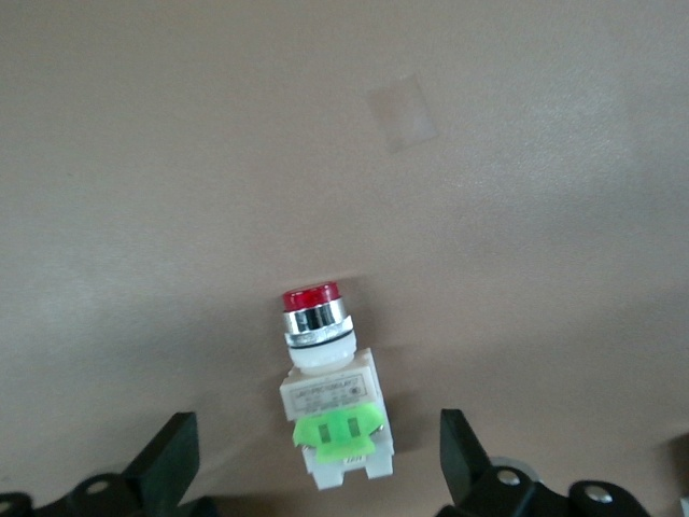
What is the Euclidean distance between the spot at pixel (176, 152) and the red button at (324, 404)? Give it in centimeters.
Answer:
12.6
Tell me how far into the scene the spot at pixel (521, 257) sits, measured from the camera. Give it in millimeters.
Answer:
180
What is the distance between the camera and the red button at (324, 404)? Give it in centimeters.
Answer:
16.1
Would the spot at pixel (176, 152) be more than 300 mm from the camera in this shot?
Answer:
No.
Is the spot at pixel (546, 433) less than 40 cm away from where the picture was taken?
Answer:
Yes.
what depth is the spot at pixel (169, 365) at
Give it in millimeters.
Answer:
190
